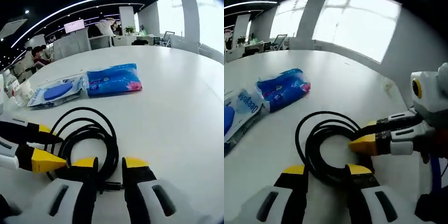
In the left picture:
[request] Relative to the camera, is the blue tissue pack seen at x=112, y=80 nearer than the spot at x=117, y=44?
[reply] Yes
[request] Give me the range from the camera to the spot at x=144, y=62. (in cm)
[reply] 39.1 centimetres
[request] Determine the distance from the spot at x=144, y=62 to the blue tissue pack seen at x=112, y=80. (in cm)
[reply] 25.6 centimetres
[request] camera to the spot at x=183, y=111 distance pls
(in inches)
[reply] 7.2 inches
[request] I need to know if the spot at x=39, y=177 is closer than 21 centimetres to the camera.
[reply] Yes
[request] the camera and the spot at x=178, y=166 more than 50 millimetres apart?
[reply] Yes
